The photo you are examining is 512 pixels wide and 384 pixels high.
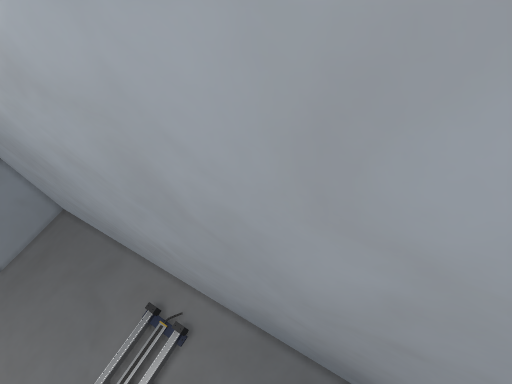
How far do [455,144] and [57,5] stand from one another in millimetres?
414

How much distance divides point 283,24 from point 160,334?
187.0 cm

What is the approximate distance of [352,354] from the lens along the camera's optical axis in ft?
3.067

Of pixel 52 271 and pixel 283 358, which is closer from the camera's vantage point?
pixel 283 358

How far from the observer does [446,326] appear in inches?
17.67

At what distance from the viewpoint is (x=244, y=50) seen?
25.7cm

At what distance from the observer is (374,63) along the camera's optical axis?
8.11 inches

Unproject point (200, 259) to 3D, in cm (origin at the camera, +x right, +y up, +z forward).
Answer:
(-18.5, -22.5, 107.7)

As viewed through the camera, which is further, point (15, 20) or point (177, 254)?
point (177, 254)

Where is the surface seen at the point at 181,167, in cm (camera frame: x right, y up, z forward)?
(-12.1, 4.0, 52.6)

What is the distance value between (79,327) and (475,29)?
2.334 metres

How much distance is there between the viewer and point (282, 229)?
0.498m

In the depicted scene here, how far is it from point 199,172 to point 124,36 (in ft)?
0.718

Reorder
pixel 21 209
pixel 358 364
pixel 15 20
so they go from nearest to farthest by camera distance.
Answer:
pixel 15 20 → pixel 358 364 → pixel 21 209

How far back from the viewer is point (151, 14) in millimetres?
283

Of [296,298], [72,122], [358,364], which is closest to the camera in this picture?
[72,122]

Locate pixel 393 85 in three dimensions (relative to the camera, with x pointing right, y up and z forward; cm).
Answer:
(9.0, 6.9, 21.1)

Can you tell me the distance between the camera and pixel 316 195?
1.205 ft

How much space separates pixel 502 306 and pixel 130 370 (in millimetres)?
1825

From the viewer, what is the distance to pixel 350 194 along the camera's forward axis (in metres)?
0.330

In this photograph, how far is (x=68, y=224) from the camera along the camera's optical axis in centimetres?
255.8

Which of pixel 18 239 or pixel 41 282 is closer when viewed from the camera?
pixel 41 282

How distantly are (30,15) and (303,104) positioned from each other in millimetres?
379
